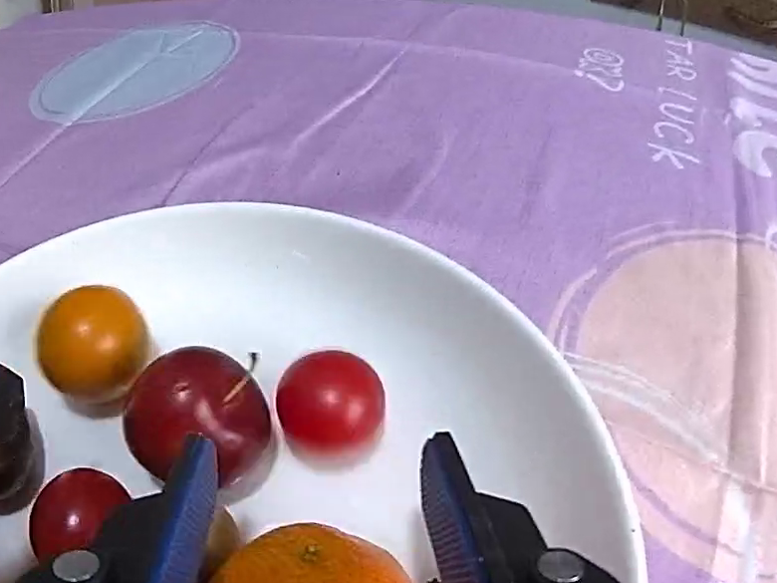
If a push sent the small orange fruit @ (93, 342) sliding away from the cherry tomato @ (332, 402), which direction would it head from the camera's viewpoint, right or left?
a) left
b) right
a

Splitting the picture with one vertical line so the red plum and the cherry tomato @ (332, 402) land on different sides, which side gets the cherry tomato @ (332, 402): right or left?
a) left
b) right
b

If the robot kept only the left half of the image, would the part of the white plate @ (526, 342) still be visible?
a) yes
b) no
b

